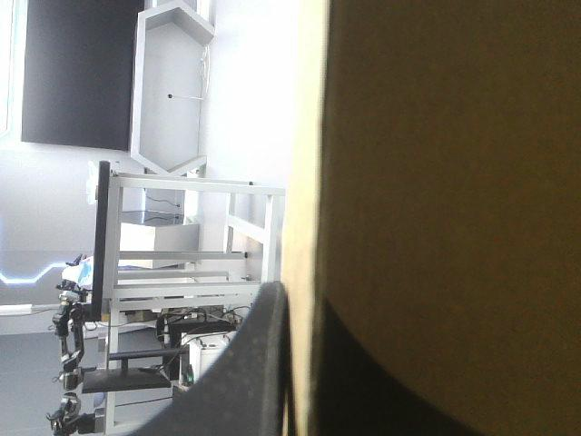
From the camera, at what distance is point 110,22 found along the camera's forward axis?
18.018 ft

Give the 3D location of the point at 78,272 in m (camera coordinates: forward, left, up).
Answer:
(2.558, 1.177, -0.437)

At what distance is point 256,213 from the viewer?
3.322 metres

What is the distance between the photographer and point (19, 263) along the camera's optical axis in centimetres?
542.3

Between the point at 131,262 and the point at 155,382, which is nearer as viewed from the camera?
the point at 155,382

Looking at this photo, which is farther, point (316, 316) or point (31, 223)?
point (31, 223)

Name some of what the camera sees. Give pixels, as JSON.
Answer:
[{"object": "board", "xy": [454, 181]}]

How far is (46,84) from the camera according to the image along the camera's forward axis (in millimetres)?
5317

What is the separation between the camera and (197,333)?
2754 mm

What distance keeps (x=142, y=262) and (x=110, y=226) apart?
1.224 meters

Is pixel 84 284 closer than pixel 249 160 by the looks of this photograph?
Yes

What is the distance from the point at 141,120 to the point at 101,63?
826 mm

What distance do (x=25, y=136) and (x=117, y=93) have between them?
3.805ft

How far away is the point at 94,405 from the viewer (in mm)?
2802

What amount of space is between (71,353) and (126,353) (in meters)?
0.482

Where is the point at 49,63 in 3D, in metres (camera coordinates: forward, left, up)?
(5.298, 2.772, 1.551)

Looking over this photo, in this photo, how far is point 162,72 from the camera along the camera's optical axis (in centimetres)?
554.4

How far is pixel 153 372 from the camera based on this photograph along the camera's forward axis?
244.5 centimetres
